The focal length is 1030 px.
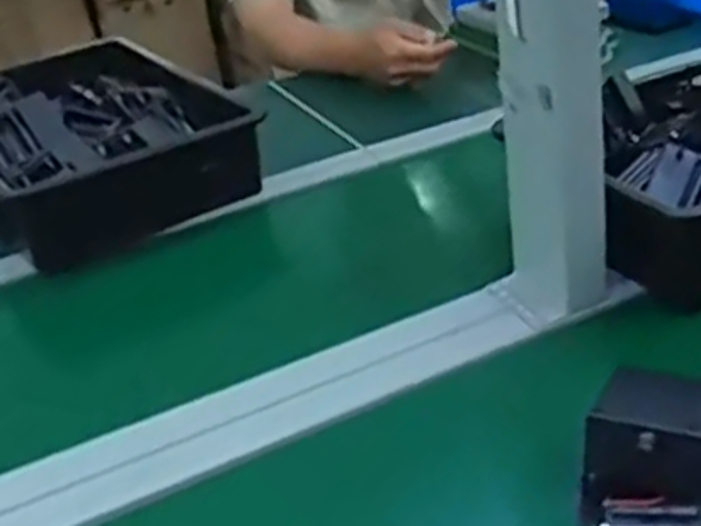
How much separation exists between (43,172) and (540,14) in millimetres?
580

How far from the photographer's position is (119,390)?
106.5 cm

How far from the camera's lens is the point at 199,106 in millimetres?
1148

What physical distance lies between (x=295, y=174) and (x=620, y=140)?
1.230 feet

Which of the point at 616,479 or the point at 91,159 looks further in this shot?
the point at 91,159

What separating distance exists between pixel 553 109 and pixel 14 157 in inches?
24.00

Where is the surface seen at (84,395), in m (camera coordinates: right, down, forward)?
(-0.260, 0.129, 1.052)

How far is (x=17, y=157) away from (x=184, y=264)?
203mm

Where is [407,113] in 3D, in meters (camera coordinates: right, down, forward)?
(0.070, -0.185, 1.263)

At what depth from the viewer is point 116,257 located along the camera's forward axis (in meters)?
1.05

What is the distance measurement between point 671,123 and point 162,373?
567 millimetres

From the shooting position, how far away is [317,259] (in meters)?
1.19

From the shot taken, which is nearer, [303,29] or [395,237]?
[395,237]

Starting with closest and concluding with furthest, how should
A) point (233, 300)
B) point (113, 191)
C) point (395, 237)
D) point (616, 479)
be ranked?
point (616, 479)
point (113, 191)
point (233, 300)
point (395, 237)

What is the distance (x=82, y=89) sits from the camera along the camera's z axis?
1294mm

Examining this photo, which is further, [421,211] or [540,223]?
[421,211]

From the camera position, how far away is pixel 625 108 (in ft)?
3.22

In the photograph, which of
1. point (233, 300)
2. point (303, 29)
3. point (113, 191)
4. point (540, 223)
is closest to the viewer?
point (540, 223)

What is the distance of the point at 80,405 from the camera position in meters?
1.05

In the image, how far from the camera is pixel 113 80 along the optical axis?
127.9cm

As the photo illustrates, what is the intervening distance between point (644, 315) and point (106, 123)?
62.8cm

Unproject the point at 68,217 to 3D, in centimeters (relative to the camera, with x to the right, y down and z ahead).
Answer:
(-26.6, -4.5, 100.4)

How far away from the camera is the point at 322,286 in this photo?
119.0 centimetres
